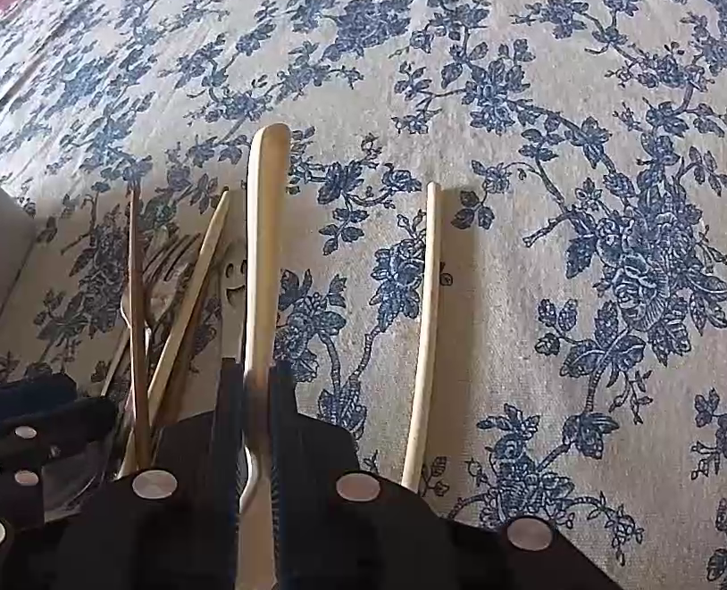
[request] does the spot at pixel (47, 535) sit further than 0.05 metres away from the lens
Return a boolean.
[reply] True
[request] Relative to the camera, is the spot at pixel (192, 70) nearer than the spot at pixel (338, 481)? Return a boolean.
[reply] False
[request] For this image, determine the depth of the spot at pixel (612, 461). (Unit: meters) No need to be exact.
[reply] 0.15
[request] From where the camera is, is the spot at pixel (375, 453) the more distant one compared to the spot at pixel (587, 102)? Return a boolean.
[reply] False
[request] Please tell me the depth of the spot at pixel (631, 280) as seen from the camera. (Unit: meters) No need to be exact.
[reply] 0.18
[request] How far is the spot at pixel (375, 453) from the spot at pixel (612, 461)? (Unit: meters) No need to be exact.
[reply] 0.08
